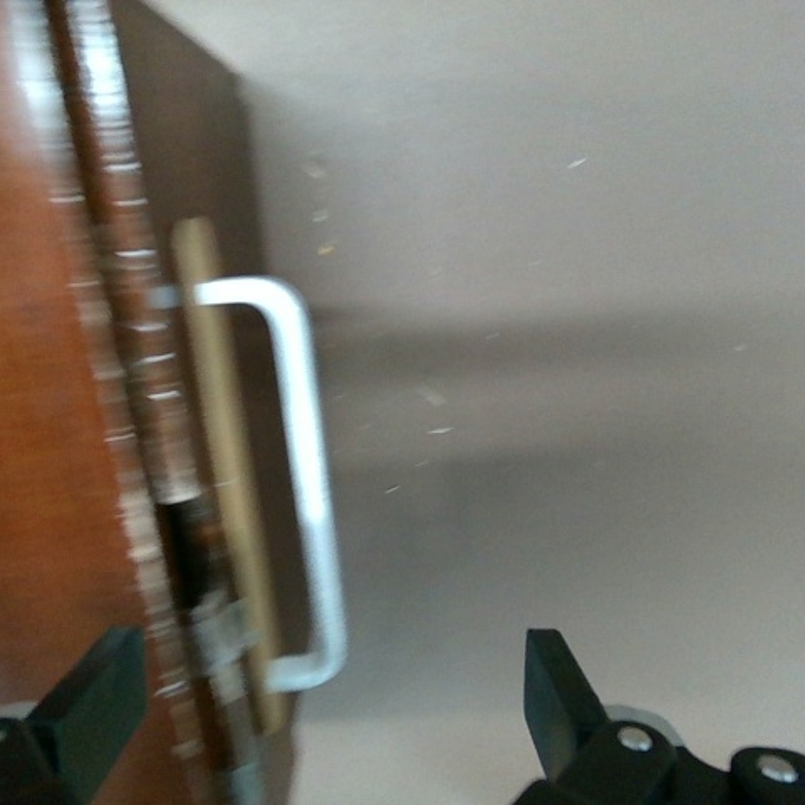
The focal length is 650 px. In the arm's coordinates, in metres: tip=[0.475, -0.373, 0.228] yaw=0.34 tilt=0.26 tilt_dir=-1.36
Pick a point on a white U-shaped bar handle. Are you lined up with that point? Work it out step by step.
White U-shaped bar handle: at (306, 487)
Going straight down, the gripper lands at: (368, 379)
Gap right in the image ~ -0.016 m
Gap up in the image ~ 0.008 m (as if seen from straight overhead; perspective puts the point's pixel below the landing spot)
Image right, in the arm's axes = (cos(yaw), sin(yaw)) = (cos(0.34), sin(0.34)) = (0.943, 0.333)
Image up, in the arm's axes = (-sin(yaw), cos(yaw)) = (-0.333, 0.943)
Move = gap right * image right + gap up * image up = -0.016 * (0.943, 0.333) + 0.008 * (-0.333, 0.943) = (-0.018, 0.002) m
Goal = tip + move = (0.475, -0.373) + (-0.018, 0.002) = (0.457, -0.371) m
Distance to move = sqrt((-0.018)**2 + 0.002**2) = 0.018 m
Lined up (within 0.02 m)? 0.018 < 0.02, so yes
